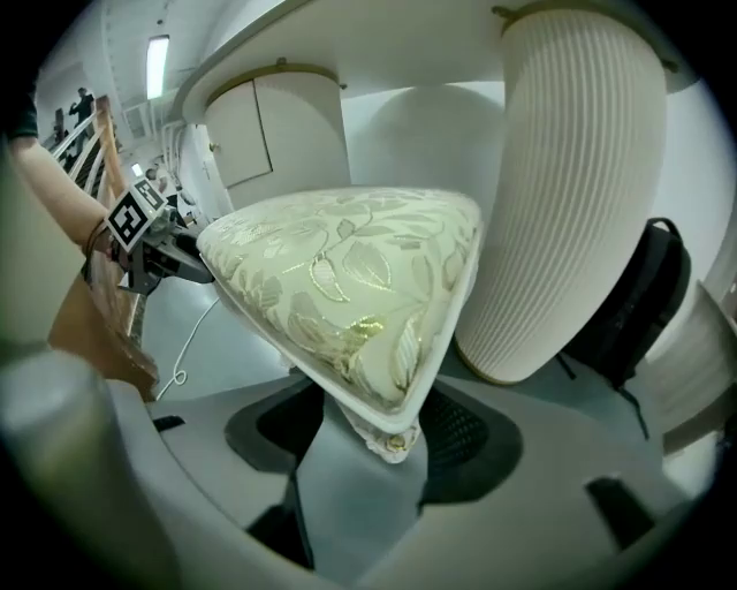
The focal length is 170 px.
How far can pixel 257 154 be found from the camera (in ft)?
0.92

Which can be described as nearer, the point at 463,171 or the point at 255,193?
the point at 255,193

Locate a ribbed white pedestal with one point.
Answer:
(575, 195)

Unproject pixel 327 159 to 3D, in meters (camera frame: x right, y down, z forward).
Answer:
(-0.110, -0.337, 0.374)

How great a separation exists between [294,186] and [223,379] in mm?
625

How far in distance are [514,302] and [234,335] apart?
0.84 m

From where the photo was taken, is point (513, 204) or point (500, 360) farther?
point (500, 360)

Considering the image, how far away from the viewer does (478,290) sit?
0.33 m

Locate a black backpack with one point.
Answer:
[633, 300]

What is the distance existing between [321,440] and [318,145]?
0.69m

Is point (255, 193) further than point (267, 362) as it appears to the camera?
No

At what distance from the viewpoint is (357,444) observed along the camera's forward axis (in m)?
0.31

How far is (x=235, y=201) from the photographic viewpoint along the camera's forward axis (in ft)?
1.16

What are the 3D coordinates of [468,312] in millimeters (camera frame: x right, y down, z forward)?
(229, 49, 378)

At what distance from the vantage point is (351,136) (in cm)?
61.7

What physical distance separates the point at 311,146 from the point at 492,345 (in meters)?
0.59

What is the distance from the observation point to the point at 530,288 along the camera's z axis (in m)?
0.21

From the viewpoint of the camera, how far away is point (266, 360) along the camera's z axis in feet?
1.57

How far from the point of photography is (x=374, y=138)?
57.6 centimetres
